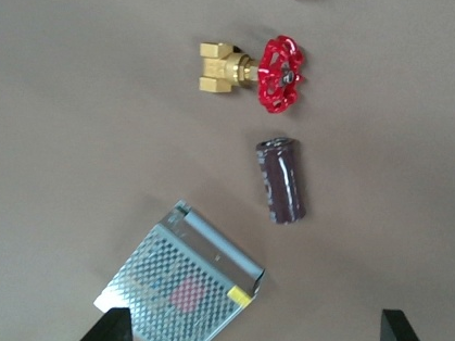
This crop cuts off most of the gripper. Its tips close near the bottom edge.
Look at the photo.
If the end effector travels 50 mm straight along where it's pointed, does it stop short of the small red handwheel at (x=280, y=76)? Return a boolean.
true
Work out how far left or right the small red handwheel at (x=280, y=76) is from the claw. No need to be exact. Answer in a sentence.
It's 9 mm right.
Robot, how far forward along the gripper's pointing direction is the dark electrolytic capacitor at (x=275, y=152) from your fingertips? No need to be exact. Tell me briefly.
Looks like 152 mm.
Is the pointing axis of your fingers within 43 mm of the dark electrolytic capacitor at (x=275, y=152)? Return a boolean.
false
My camera shows the small red handwheel at (x=280, y=76); should I move up or down in this frame to point straight at it? Tell me briefly.
Direction: up.
